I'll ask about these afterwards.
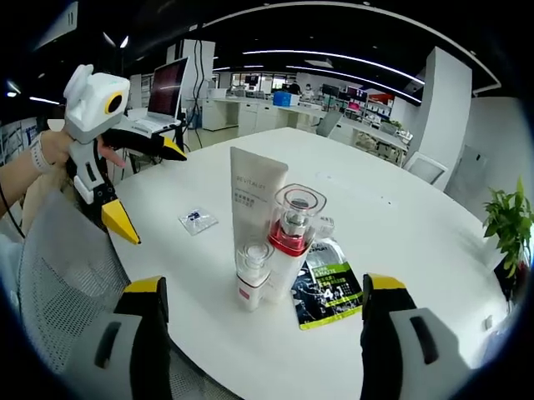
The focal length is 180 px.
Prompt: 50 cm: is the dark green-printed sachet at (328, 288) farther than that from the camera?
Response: No.

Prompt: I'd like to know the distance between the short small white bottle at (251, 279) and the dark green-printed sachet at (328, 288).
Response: Approximately 15.2 cm.

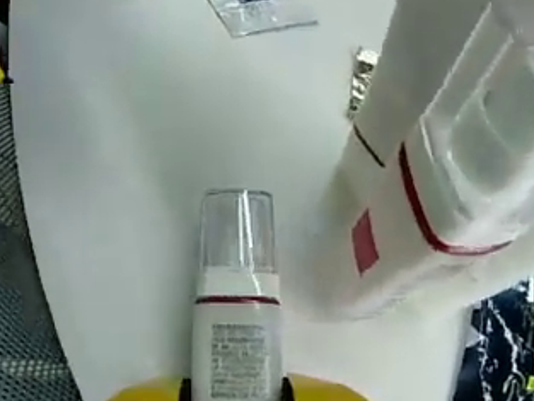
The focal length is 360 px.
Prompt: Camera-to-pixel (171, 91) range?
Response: Approximately 18.5 cm.

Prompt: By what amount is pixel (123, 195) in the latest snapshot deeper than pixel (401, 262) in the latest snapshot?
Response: Approximately 7.3 cm.

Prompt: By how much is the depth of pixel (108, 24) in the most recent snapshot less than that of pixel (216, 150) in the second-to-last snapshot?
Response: 43.5 cm.

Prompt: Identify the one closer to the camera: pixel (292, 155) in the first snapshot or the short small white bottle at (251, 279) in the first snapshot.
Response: The short small white bottle at (251, 279) in the first snapshot.

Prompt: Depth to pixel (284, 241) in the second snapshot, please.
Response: Approximately 15.0 cm.

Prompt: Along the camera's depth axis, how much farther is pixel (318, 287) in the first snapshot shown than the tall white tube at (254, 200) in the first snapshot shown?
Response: Approximately 7.4 cm.

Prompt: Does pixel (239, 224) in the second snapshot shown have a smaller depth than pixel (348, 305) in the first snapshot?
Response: Yes.

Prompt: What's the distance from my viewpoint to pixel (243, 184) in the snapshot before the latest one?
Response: Approximately 16.3 cm.

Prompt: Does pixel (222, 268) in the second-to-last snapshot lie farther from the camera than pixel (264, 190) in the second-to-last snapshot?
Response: Yes.

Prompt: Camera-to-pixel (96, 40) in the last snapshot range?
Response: Approximately 20.5 cm.

